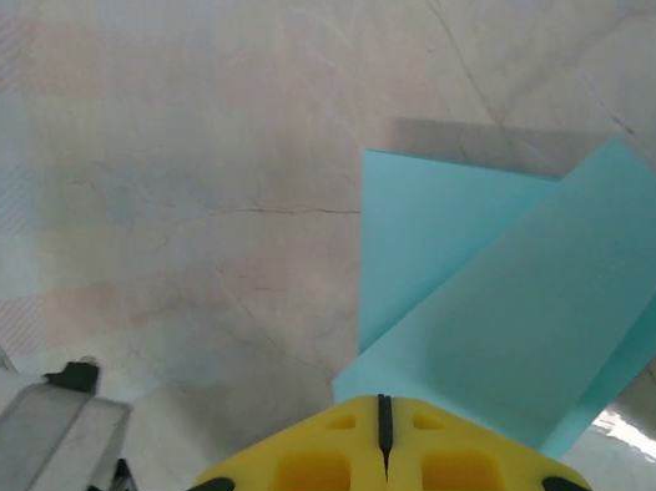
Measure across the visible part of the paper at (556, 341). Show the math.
True size ≈ 5.7 cm
Edges: (554, 453), (559, 182)
Size in pixels = √((559 − 554)² + (453 − 182)²) = 271 px
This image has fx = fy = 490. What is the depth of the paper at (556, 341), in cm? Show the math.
Depth = focal length × true size / size in pixels = 490 × 5.7 / 271 = 10.3 cm
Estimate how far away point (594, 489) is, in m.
0.103
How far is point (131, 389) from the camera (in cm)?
27.9
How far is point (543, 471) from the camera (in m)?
0.064
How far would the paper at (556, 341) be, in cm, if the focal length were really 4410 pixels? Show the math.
Depth = focal length × true size / size in pixels = 4410 × 5.7 / 271 = 92.8 cm
